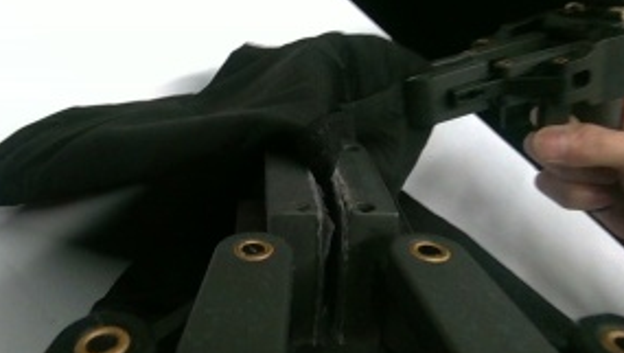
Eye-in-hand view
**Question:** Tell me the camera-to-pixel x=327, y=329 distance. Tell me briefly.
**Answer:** Depth: 4 inches.

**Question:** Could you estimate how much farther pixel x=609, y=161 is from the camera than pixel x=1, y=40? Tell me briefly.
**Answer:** 2 inches behind.

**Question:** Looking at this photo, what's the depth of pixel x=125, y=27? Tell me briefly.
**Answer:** Close to 10 inches.

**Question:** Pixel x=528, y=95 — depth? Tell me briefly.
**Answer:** Its depth is about 9 inches.

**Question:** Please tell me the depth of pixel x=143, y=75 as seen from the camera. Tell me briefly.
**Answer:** The depth is 9 inches.

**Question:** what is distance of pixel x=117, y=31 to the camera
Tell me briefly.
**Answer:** Its depth is about 10 inches.

